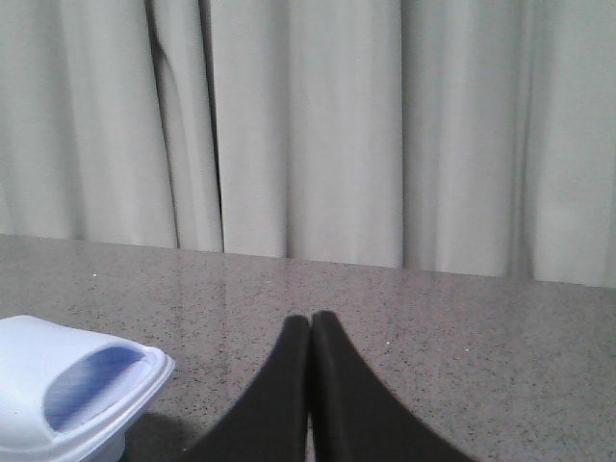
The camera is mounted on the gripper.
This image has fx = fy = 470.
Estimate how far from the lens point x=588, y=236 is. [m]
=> 0.599 m
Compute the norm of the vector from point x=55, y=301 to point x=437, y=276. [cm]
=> 46.6 cm
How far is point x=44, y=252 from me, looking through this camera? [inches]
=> 27.4 in
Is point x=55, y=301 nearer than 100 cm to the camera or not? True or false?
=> True
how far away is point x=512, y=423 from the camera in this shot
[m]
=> 0.350 m
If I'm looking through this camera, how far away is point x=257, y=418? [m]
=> 0.072 m
